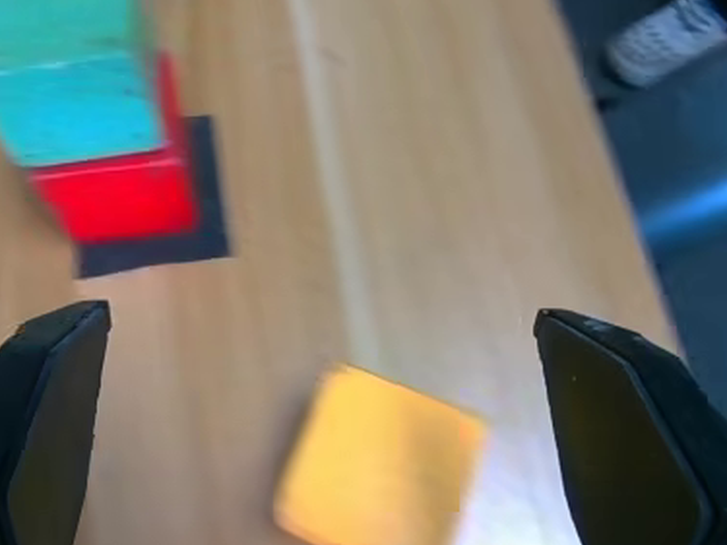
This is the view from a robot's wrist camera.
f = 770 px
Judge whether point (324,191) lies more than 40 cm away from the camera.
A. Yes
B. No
B
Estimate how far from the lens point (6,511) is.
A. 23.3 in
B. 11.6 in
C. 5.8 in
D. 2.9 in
D
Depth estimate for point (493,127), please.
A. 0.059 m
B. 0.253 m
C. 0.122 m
B
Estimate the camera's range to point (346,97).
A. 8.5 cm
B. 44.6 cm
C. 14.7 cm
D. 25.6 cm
D
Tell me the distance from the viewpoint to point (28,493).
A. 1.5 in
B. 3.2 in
B
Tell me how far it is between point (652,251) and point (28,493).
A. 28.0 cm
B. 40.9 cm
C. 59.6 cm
B
